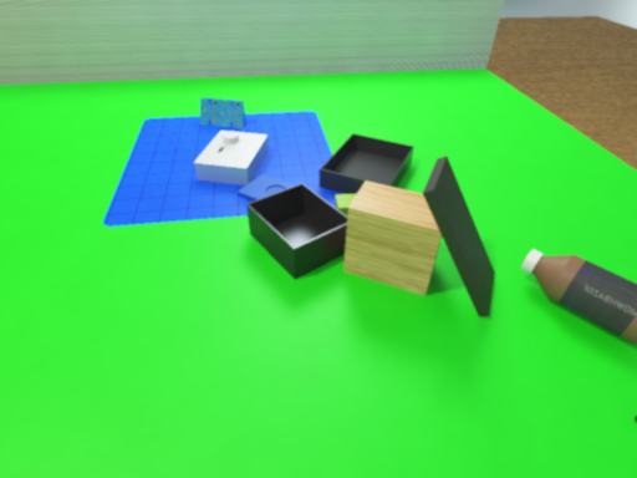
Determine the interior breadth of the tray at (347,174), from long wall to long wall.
117mm.
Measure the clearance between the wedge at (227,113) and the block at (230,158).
90mm.
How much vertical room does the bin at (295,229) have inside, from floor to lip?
52mm.
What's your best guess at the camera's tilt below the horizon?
40 deg.
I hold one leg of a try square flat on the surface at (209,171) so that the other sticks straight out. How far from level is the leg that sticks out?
1 deg.
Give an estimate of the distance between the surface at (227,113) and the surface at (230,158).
219mm.
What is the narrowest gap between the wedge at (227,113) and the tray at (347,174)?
245mm.
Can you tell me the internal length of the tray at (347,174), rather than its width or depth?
150mm.
